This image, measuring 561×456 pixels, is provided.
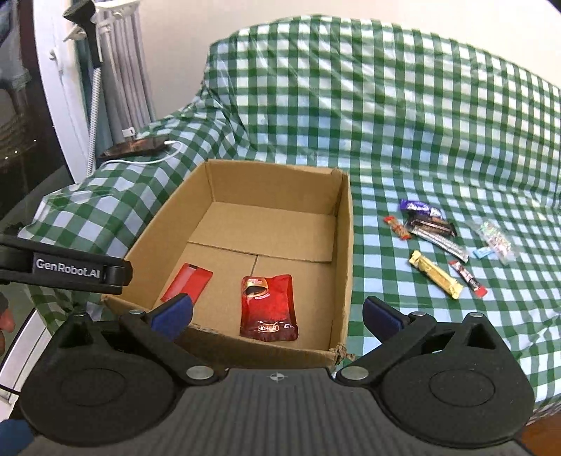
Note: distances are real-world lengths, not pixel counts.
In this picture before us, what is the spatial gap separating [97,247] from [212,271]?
7.57 inches

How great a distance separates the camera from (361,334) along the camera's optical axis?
35.2cm

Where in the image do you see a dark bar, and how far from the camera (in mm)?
[430,225], 502 mm

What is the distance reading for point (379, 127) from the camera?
0.646 metres

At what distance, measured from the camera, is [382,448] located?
3.2 centimetres

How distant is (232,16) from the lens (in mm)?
679

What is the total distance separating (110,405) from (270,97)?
0.769 meters

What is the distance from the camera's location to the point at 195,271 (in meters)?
0.408

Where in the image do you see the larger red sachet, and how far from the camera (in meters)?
(268, 307), 0.359 meters

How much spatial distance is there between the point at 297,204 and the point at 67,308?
47.7 cm

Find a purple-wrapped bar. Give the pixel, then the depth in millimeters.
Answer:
(419, 208), 536 millimeters

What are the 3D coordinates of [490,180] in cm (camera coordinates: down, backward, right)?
(-17.1, -61.2, 66.8)

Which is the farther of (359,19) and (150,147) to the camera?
(359,19)

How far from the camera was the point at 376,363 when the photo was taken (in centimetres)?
6.0

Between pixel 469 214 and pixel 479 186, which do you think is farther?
pixel 479 186

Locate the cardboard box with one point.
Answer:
(345, 246)

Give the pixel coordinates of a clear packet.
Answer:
(493, 239)

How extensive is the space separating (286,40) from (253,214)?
512 millimetres

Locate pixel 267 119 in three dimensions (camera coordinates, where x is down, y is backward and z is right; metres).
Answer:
(-0.333, -0.712, -0.032)

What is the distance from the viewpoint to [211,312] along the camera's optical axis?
1.183ft

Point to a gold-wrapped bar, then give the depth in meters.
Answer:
(437, 274), 0.403 meters

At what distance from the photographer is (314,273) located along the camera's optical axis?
414 millimetres
